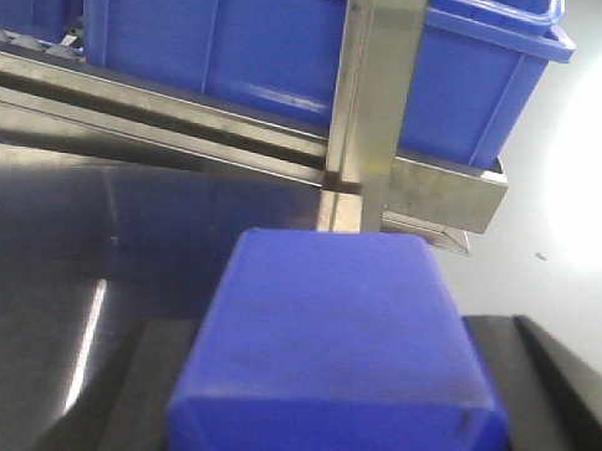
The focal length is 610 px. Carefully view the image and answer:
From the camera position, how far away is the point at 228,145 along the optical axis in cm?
60.9

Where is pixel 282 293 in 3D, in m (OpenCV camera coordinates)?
(-0.003, 0.012, 0.113)

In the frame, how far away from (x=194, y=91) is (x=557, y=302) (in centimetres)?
127.7

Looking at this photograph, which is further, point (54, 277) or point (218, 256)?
point (218, 256)

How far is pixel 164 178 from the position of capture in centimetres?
56.6

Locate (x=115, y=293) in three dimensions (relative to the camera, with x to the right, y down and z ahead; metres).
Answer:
(-0.130, 0.048, 0.444)

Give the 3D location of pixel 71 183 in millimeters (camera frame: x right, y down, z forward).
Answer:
(-199, -37, 545)

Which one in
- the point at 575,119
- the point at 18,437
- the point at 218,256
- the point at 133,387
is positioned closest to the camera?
the point at 133,387

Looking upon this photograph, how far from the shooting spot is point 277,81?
60.9cm

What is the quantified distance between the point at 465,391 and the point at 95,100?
59.3cm

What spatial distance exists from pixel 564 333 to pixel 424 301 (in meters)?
1.54

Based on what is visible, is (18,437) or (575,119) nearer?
(18,437)

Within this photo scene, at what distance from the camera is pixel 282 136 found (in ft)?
1.99

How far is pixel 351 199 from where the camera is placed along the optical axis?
0.57 m

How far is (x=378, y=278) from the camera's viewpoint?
4.73 inches

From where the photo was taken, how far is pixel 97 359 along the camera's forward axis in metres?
0.40

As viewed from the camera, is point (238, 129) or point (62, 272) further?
point (238, 129)

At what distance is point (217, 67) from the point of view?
606mm

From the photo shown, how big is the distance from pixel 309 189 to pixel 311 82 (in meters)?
0.11

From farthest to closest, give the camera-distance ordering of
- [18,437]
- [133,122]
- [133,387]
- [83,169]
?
[133,122]
[83,169]
[18,437]
[133,387]

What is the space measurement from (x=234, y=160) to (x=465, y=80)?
238mm

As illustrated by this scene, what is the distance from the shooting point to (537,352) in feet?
0.36

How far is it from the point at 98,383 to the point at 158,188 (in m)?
0.47
